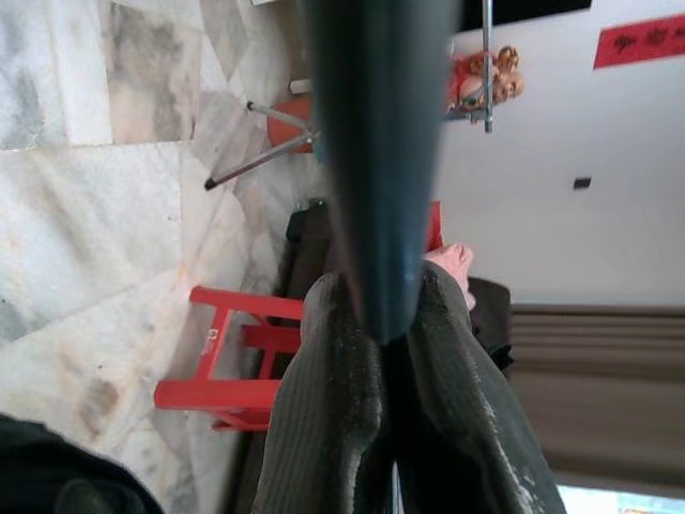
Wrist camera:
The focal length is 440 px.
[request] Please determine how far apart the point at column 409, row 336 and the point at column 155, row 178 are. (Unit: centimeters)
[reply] 113.5 cm
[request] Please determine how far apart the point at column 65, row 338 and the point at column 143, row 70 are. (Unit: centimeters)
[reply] 64.7 cm
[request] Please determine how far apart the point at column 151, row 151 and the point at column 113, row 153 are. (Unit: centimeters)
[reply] 11.1 cm
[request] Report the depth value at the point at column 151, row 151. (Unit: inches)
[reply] 41.8 in
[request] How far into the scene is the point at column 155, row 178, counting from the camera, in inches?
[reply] 42.3 in
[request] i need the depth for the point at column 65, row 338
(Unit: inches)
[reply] 33.4 in
